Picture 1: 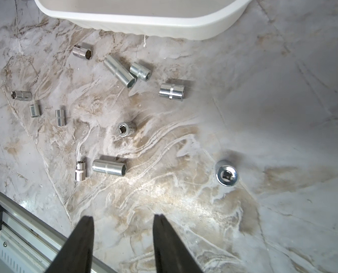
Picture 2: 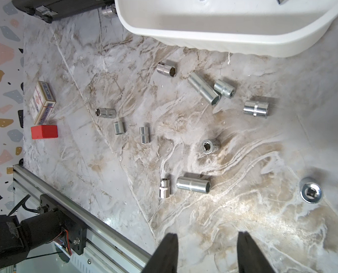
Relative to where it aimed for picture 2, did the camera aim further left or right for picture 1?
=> Right
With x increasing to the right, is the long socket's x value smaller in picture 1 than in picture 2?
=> Yes
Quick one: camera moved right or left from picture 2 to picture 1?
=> Right
